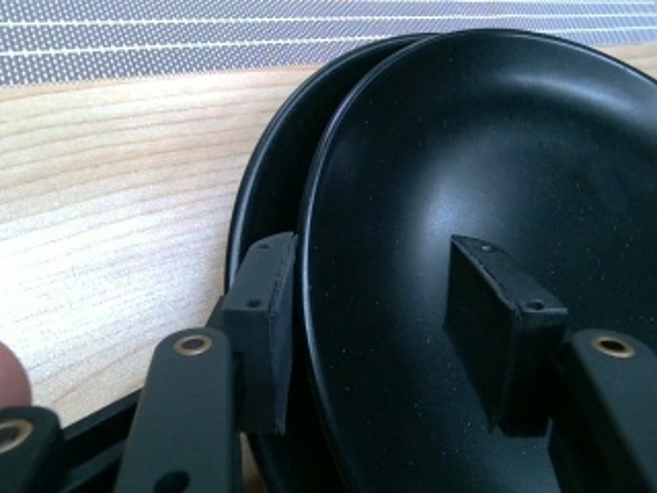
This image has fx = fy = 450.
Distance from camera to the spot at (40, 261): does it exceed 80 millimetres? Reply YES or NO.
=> YES.
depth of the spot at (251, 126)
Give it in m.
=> Roughly 0.168 metres from the viewpoint.
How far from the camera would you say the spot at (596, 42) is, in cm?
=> Looks like 28.9 centimetres.
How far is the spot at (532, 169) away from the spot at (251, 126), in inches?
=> Close to 4.5 inches.
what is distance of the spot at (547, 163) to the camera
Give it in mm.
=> Depth: 184 millimetres.
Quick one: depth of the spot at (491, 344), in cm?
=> Maybe 7.9 centimetres.
